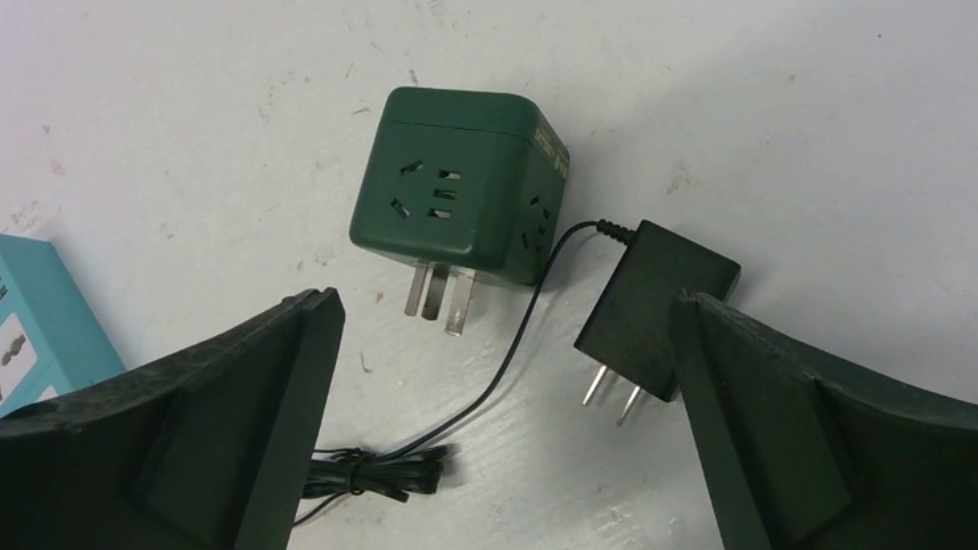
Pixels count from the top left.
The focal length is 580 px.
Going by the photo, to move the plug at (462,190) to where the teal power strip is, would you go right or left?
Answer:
left
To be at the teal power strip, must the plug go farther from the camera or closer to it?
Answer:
farther
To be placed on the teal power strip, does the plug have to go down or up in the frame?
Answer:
down
